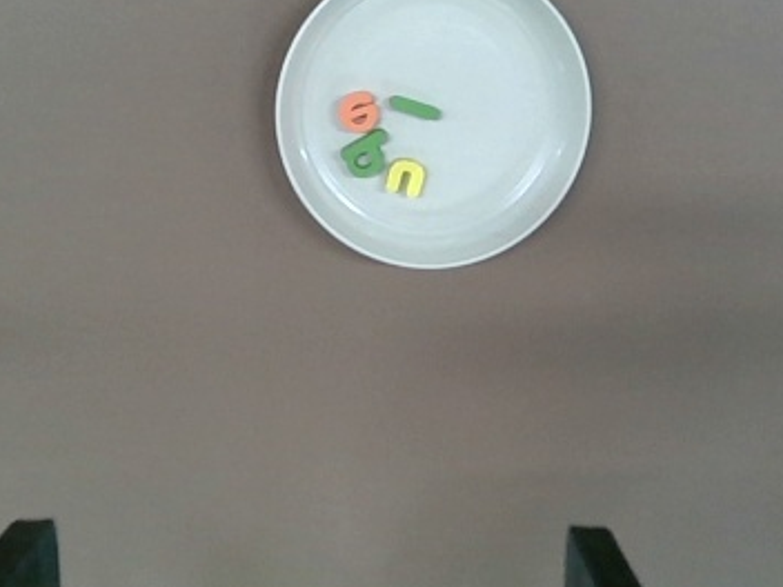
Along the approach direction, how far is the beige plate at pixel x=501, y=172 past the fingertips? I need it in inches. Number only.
16.3
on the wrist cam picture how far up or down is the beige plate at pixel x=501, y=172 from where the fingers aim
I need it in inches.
up by 2.0
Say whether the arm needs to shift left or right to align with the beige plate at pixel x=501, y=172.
right
